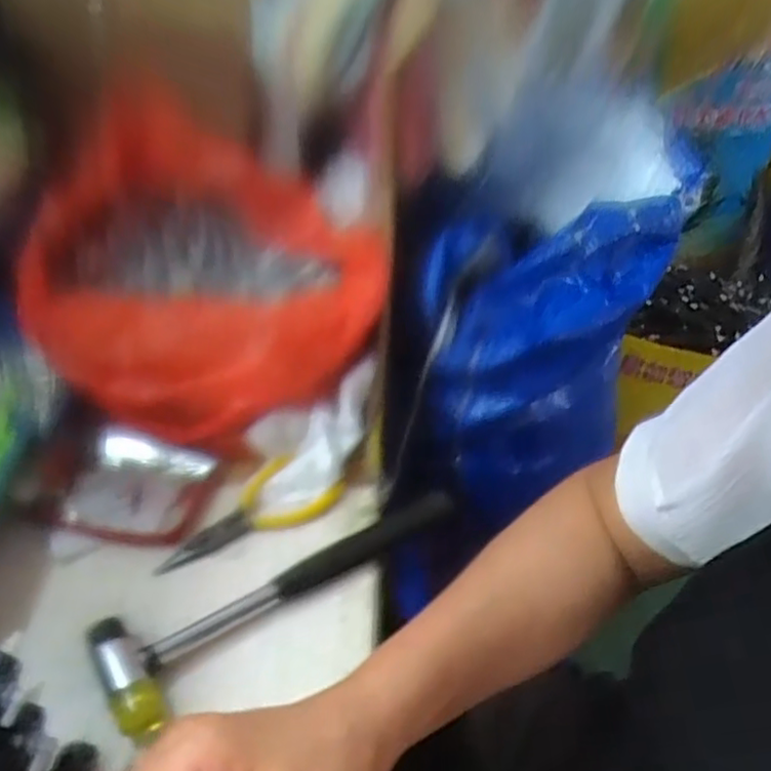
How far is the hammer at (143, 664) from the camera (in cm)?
40.2
